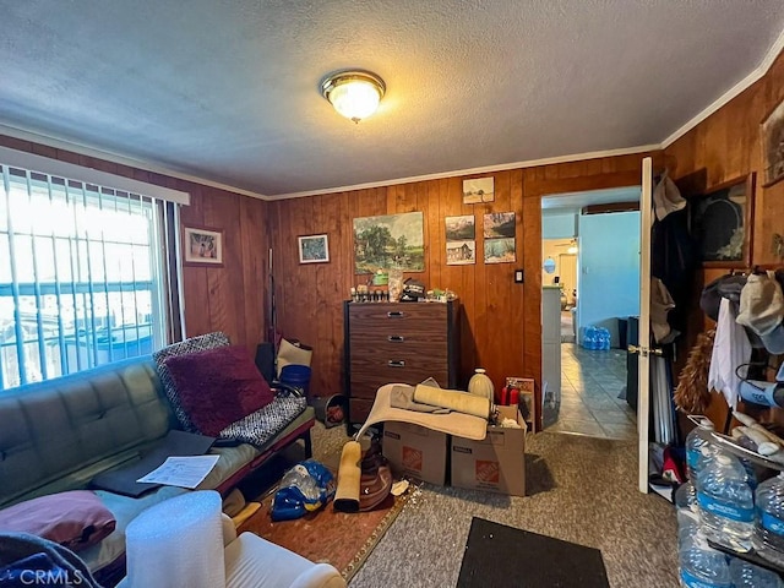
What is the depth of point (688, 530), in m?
1.646
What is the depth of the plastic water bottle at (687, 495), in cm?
188.0
